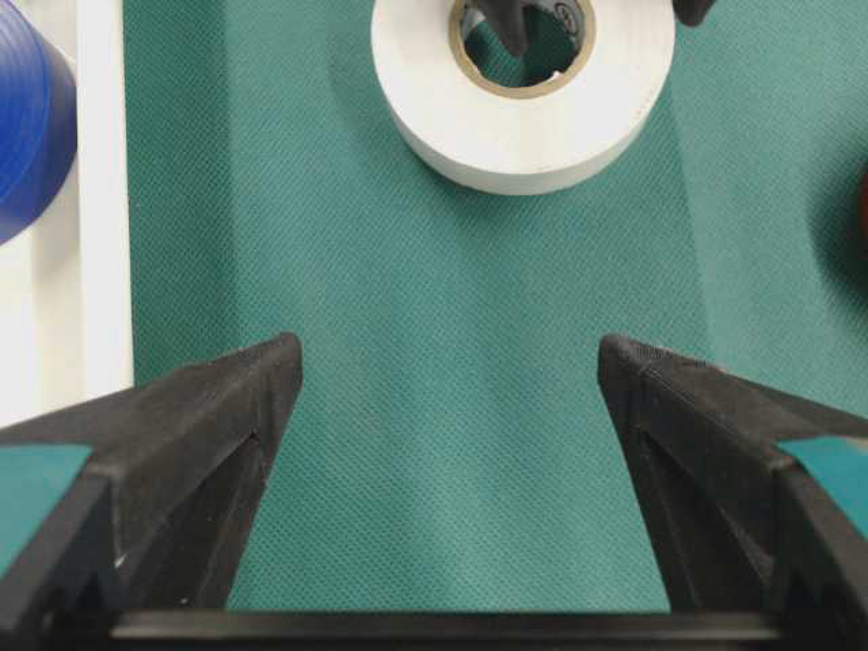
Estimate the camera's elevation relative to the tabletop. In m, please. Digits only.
0.222
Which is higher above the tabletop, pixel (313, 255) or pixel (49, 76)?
pixel (49, 76)
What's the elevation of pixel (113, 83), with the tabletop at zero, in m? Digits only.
0.041
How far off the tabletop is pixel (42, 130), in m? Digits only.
0.020
